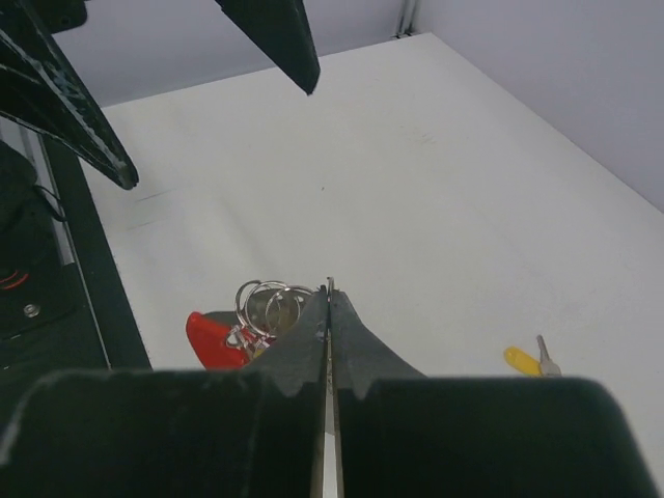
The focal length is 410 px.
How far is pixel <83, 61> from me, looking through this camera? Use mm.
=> 611 millimeters from the camera.
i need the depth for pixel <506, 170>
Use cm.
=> Around 60.7 centimeters.
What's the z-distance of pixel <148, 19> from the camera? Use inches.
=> The depth is 24.1 inches.
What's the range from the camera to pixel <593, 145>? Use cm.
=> The depth is 63.5 centimeters.
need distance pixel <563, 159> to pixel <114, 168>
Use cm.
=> It's about 67.9 centimeters.
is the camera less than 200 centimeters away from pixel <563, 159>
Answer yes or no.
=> Yes.
